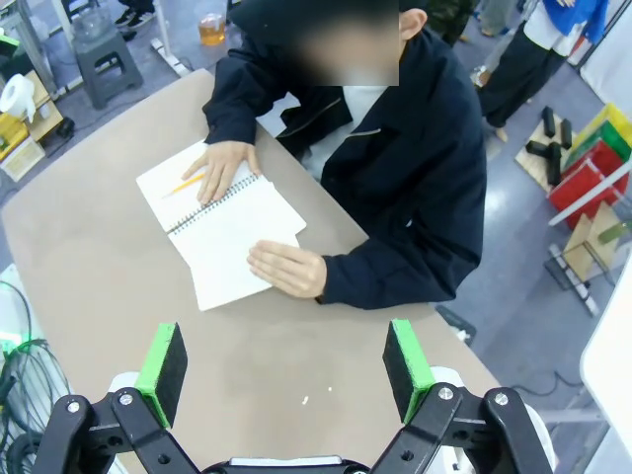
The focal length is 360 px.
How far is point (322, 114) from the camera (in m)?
0.710
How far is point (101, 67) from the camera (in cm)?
176.3
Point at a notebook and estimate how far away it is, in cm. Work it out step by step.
Pixel: (213, 236)
Opposite edges: (174, 244), (278, 192)
Apparent size = √((278 − 174)² + (244 − 192)²) = 116 px
Real size ≈ 21.0 cm
Distance from the camera = focal length × real size / apparent size = 360 × 21.0 / 116 = 65.2 cm
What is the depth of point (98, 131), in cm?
67.1
